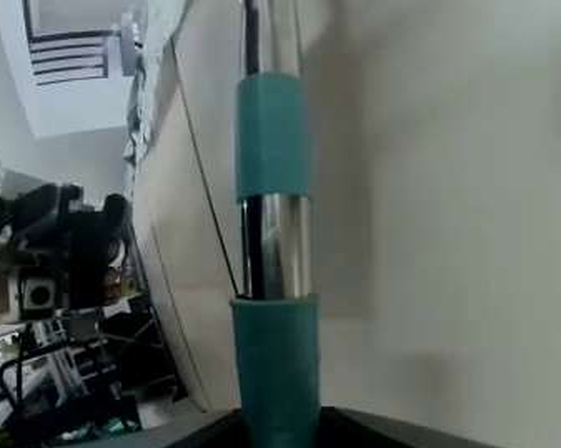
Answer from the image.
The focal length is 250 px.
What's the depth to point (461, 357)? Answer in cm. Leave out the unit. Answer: 13.1
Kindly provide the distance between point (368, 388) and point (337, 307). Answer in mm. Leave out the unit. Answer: 91
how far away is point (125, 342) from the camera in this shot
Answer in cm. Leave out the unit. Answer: 163.4
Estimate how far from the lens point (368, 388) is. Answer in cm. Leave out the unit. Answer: 20.5
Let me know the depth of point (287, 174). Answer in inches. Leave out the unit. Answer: 3.3
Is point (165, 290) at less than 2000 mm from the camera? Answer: Yes
